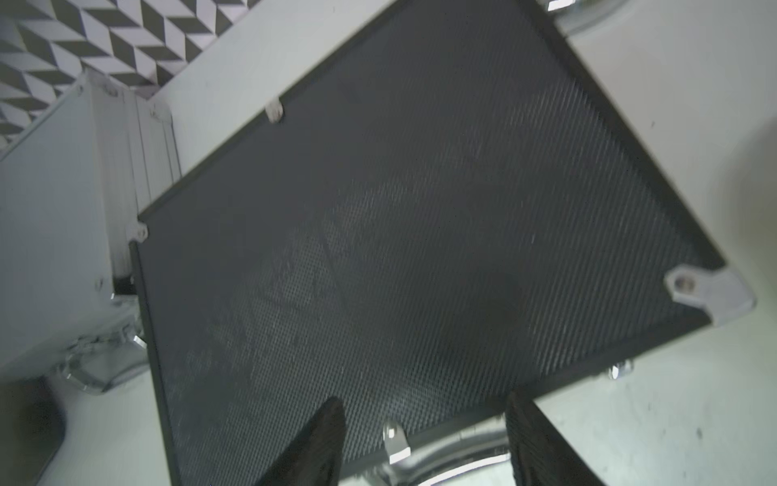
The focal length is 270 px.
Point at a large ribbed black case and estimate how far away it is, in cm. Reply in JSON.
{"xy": [417, 250], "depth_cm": 13.6}
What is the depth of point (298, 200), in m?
0.161
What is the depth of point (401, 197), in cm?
14.2
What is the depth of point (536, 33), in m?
0.133
